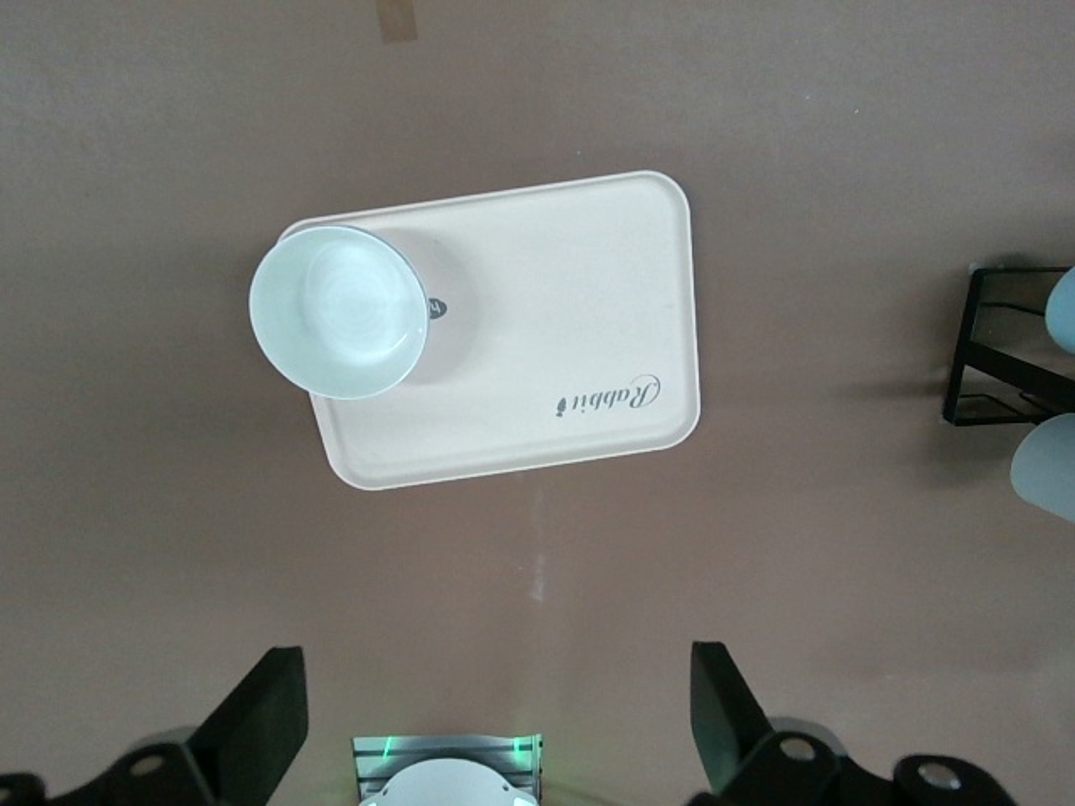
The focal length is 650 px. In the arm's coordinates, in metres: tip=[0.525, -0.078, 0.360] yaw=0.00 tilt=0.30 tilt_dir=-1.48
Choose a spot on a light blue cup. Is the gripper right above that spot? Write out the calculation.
Light blue cup: pixel (338, 301)
Going straight down, the gripper lands at: (513, 310)
Gap right in the picture ≈ -0.128 m
Gap up in the picture ≈ 0.016 m
Picture right, in the arm's axes = (cos(yaw), sin(yaw)) = (cos(0.00), sin(0.00)) = (1.000, 0.000)
Picture up, in the arm's axes = (-sin(yaw), cos(yaw)) = (0.000, 1.000)
Move = gap right × picture right + gap up × picture up = -0.128 × (1.000, 0.000) + 0.016 × (0.000, 1.000) = (-0.128, 0.016) m
Goal = tip + move = (0.525, -0.078) + (-0.128, 0.016) = (0.397, -0.062) m
Distance to move = √((-0.128)² + 0.016²) = 0.129 m
Lined up (within 0.02 m)? 0.129 ≥ 0.02, so no
